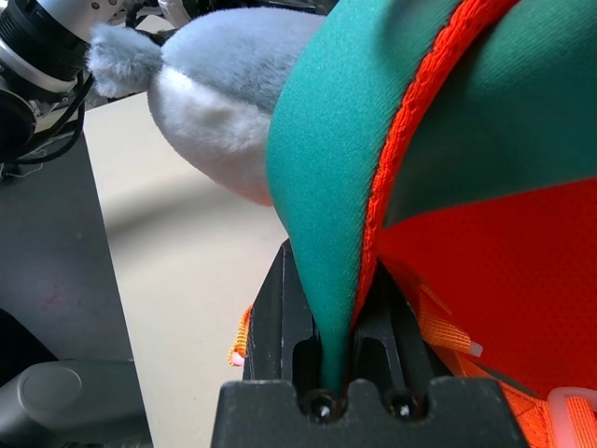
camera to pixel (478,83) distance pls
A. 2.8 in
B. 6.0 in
A
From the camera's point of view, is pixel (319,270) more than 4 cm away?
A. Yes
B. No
A
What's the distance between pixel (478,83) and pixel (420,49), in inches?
0.6 in
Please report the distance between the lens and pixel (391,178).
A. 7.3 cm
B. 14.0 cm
A
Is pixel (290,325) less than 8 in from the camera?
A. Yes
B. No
A
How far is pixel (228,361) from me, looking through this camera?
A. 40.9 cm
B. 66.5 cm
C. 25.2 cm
C
